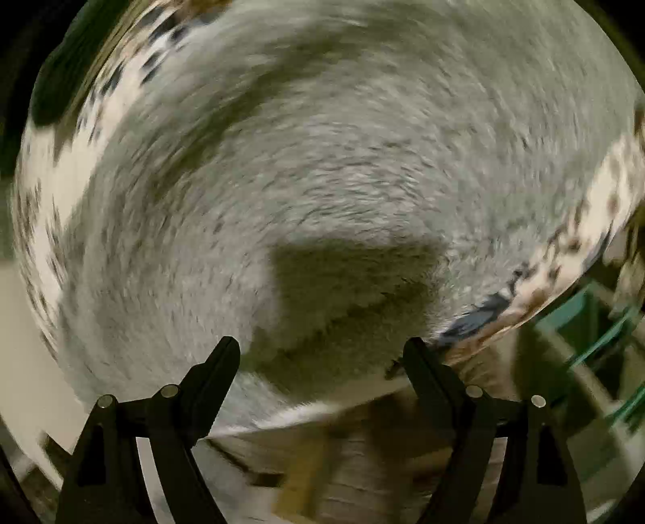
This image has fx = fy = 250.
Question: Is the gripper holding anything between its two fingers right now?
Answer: No, there is nothing held between the two fingers.

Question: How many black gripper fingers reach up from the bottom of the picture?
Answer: Two fingers

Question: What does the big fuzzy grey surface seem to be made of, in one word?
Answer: Fleece

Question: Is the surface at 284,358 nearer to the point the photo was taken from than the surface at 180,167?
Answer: No.

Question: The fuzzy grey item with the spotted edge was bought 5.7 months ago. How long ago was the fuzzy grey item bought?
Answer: It was bought 5.7 months ago.

